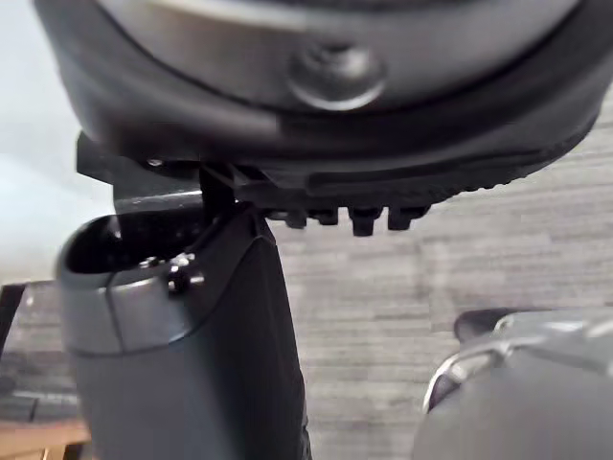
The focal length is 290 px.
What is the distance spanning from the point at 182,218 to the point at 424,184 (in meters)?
0.059

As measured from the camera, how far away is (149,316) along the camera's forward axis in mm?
47

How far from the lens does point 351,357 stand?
57.3cm

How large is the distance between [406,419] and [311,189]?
601 millimetres

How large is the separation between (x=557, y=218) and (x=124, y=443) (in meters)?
0.686

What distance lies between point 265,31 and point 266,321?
5.7 centimetres

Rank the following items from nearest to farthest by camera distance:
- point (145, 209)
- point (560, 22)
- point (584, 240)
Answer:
point (560, 22), point (145, 209), point (584, 240)

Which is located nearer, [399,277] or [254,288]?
[254,288]

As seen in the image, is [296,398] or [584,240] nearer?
[296,398]

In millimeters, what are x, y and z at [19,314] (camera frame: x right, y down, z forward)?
(-793, 219, 766)

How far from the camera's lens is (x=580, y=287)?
19.73 inches

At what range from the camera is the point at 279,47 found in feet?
0.140

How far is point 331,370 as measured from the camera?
57.7 centimetres

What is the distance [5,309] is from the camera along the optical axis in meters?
0.777

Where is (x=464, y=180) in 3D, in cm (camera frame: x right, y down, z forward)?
(3.8, -1.3, 7.3)

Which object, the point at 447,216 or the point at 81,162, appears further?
the point at 447,216

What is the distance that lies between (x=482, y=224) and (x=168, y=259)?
61.6 centimetres

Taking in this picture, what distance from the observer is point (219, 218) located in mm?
63

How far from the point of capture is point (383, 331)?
0.566 m

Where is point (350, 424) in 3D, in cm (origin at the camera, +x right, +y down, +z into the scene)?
(7.2, 36.4, 55.3)

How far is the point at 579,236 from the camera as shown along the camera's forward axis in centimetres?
51.6

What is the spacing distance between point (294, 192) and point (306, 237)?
22.21 inches

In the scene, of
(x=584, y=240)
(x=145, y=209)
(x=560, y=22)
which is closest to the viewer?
(x=560, y=22)
